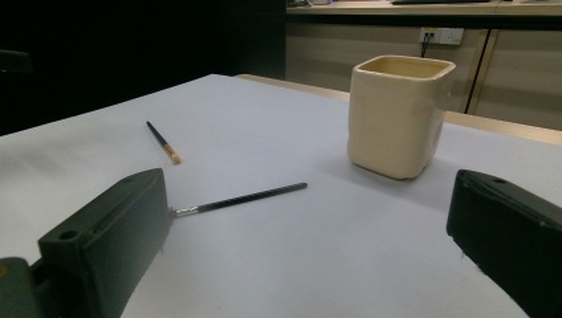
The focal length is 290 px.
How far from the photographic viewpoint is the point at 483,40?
1.22m

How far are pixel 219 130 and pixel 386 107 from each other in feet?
0.85

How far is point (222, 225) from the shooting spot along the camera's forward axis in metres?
0.27

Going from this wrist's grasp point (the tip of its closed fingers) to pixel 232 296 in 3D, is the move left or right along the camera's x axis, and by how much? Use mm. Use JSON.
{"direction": "left", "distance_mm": 43}

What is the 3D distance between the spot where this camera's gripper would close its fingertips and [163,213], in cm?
5.3

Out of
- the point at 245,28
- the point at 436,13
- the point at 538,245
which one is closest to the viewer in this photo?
the point at 538,245

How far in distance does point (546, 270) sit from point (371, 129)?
0.24 meters

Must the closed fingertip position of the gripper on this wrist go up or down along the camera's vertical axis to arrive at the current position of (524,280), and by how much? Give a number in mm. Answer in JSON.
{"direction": "down", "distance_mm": 21}

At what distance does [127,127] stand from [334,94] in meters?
0.40

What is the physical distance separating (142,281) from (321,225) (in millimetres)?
150

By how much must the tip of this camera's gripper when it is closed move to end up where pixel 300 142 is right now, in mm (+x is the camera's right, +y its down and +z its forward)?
(18, -28, 282)

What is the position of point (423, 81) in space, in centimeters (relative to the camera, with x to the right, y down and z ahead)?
(12.2, -6.6, 24.5)

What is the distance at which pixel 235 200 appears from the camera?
0.955 feet

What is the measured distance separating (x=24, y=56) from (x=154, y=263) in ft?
1.06

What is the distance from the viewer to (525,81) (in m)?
1.20

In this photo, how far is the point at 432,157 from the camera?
1.126 feet

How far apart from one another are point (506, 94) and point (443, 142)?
120.6 centimetres

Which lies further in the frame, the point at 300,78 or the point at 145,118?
the point at 300,78

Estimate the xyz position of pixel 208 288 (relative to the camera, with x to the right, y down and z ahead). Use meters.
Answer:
(-0.053, 0.095, 0.210)

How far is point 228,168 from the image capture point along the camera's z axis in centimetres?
34.8

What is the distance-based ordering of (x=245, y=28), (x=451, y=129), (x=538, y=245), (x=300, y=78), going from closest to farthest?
(x=538, y=245) < (x=451, y=129) < (x=245, y=28) < (x=300, y=78)

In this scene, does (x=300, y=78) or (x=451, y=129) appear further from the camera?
(x=300, y=78)

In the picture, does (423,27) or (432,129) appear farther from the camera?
(423,27)

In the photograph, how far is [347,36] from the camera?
1.57 metres

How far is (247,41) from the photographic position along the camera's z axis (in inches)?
48.72

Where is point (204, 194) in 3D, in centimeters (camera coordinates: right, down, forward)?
(-8.1, 3.8, 30.8)

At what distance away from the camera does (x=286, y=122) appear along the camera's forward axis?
45.4 cm
